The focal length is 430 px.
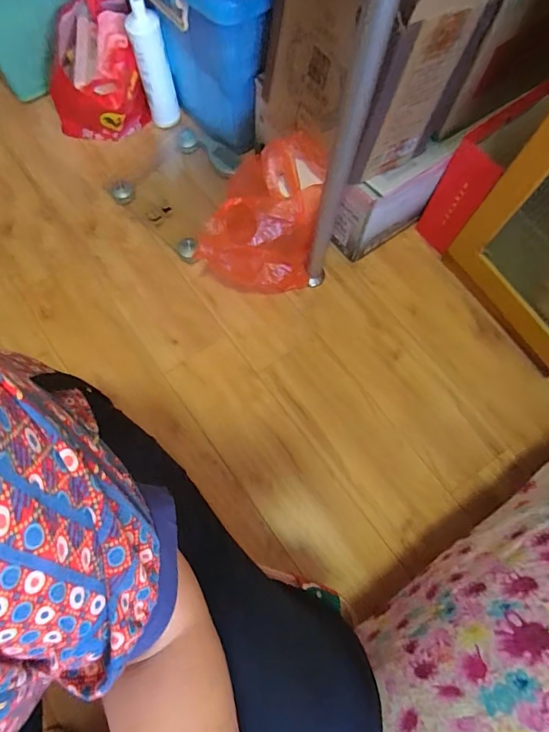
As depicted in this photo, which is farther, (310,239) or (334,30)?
(310,239)

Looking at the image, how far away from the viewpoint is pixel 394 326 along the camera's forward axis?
3.185 ft

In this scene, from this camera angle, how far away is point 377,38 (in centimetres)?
56.0

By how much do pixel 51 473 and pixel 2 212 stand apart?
3.715 feet

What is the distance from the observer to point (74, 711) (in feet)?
2.248

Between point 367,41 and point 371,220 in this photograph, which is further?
point 371,220

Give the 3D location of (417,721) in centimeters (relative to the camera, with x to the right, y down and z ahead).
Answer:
(13.9, 34.7, 40.0)

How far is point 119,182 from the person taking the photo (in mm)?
1035

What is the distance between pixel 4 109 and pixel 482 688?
1582 millimetres

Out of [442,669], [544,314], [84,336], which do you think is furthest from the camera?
[84,336]

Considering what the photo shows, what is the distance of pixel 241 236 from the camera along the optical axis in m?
0.899

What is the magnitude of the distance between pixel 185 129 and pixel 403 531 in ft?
3.486

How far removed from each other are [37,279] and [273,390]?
63.9 cm

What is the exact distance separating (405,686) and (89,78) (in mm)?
1241

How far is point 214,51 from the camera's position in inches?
34.96

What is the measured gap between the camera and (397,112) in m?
0.731

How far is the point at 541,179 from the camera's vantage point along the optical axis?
28.78 inches

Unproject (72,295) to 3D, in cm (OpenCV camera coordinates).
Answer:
(-48.4, -16.4, 100.5)

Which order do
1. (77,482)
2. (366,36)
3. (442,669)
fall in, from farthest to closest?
(366,36)
(442,669)
(77,482)

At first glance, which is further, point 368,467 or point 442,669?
point 368,467

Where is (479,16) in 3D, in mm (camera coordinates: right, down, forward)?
(283, -486, 667)

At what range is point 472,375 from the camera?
0.952 m

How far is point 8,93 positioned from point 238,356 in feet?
3.302
